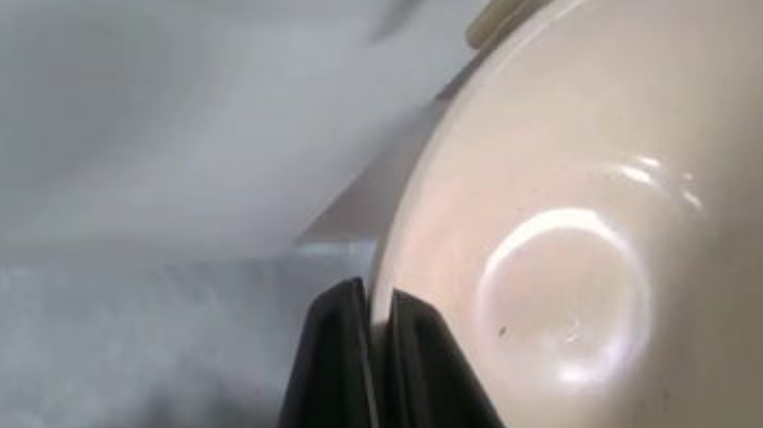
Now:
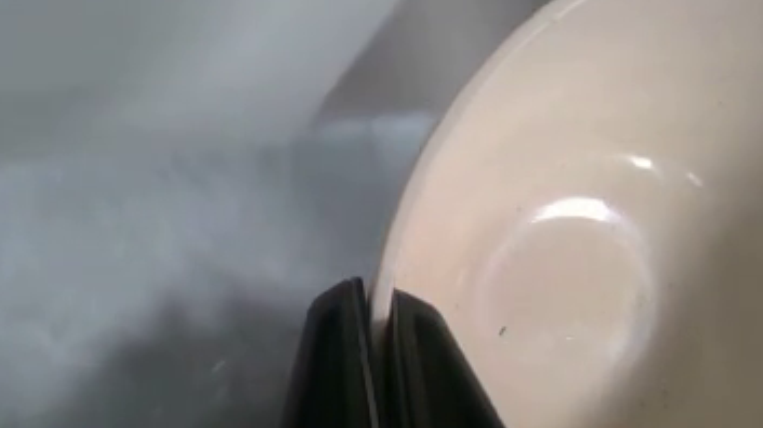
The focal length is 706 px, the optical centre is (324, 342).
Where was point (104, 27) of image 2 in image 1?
[150, 156]
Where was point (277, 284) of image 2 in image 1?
[258, 386]
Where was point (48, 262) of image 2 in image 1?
[48, 357]
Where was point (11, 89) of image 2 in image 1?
[58, 201]
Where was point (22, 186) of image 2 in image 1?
[30, 287]
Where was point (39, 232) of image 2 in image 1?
[43, 329]
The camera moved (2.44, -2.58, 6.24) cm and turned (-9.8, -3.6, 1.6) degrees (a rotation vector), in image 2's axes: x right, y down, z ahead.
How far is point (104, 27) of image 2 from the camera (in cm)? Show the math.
Same point in image 1: (150, 156)
Lens distortion: small
Corrected for the turn = (150, 156) rotated by (9.8, 3.6, -1.6) degrees = (180, 28)
Shift in x = 180 − 104 = 76 px
Pixels from centre = 180 − 324 = -144 px
Depth = (focal length × move right − pixels from centre × move ahead) / shift = (706 × 2.44 − (-144) × 6.24) / 76 = (1722.64 − (-898.56)) / 76 = 2621.2 / 76 = 34.5 cm
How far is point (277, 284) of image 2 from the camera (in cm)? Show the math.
Same point in image 1: (258, 386)
Lens distortion: small
Corrected for the turn = (258, 386) rotated by (9.8, 3.6, -1.6) degrees = (302, 266)
Shift in x = 302 − 277 = 25 px
Pixels from centre = 302 − 324 = -22 px
Depth = (focal length × move right − pixels from centre × move ahead) / shift = (706 × 2.44 − (-22) × 6.24) / 25 = (1722.64 − (-137.28)) / 25 = 1859.92 / 25 = 74.4 cm
